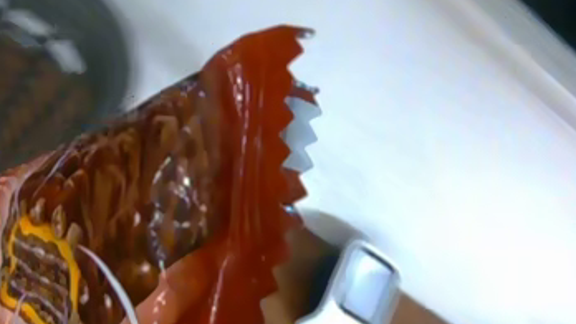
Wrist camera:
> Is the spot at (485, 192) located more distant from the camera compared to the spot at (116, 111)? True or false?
true
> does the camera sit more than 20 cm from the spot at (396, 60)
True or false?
true
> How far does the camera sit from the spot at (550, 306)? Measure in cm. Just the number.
77.8
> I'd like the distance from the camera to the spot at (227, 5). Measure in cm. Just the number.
50.6
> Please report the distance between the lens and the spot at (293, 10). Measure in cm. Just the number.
49.5
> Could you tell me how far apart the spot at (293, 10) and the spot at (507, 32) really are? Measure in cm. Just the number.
18.3
